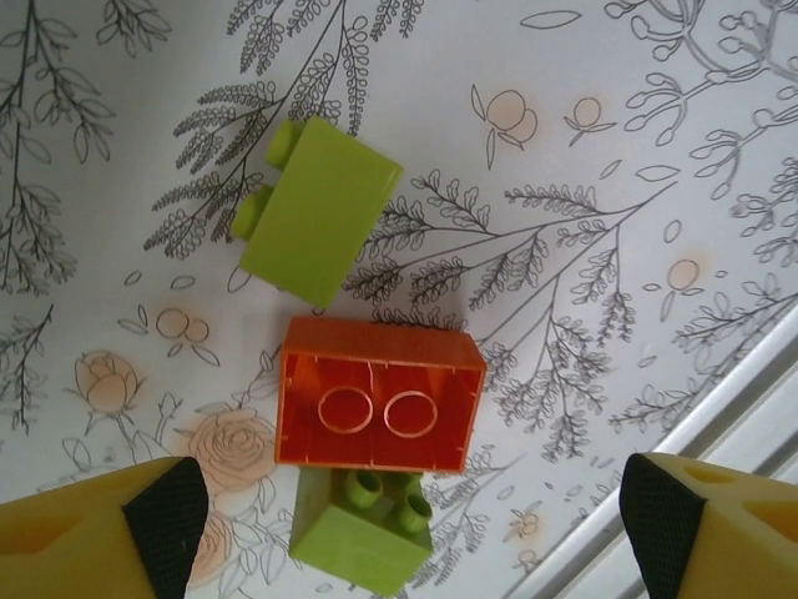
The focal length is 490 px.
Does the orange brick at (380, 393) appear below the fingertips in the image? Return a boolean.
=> false
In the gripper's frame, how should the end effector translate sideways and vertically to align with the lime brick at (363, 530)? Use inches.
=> left by 0.5 in, then down by 1.2 in
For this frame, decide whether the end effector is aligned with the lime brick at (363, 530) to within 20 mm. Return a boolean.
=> false
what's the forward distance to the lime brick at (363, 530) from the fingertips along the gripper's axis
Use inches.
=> 0.5 in
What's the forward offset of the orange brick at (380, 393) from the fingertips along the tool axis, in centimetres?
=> 2.7 cm
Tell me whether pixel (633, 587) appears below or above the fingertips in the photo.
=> below
